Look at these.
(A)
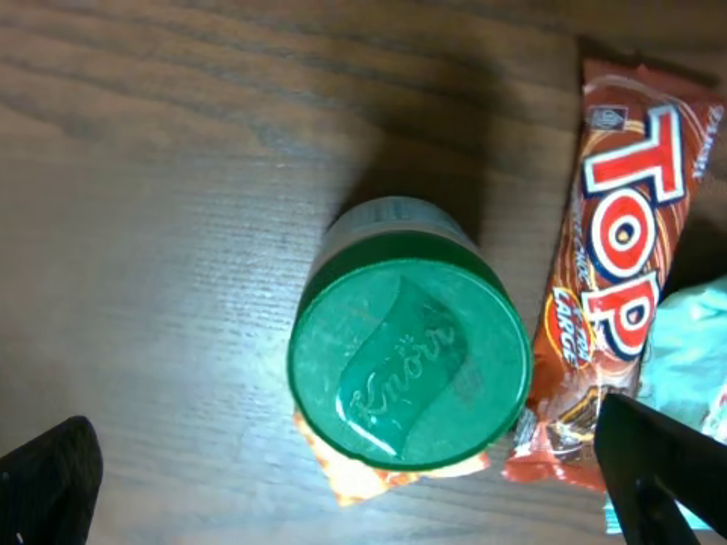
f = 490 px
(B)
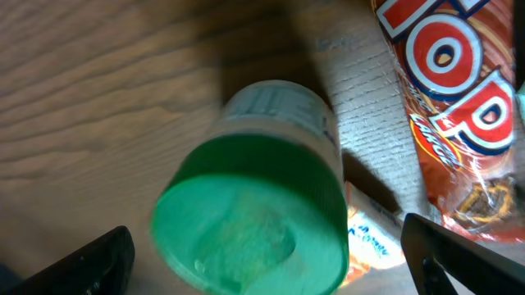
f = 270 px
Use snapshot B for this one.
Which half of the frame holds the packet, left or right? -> right
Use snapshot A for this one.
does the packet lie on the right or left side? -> right
